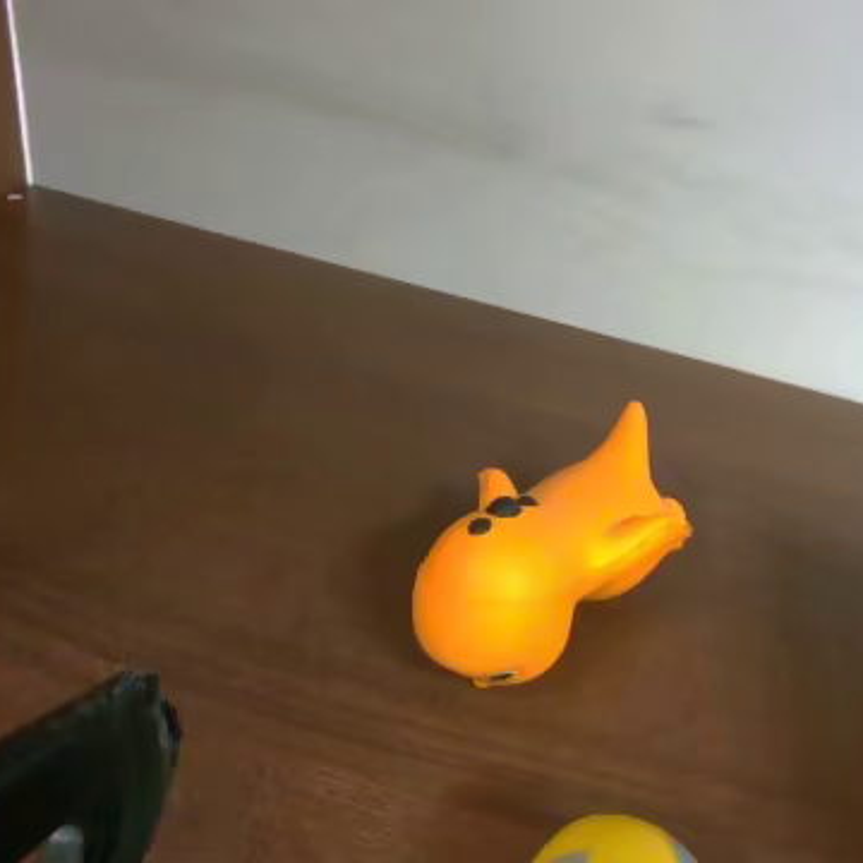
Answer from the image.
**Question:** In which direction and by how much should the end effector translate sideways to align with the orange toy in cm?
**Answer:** 0.4 to the right

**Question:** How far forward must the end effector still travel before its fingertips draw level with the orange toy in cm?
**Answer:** 17.8

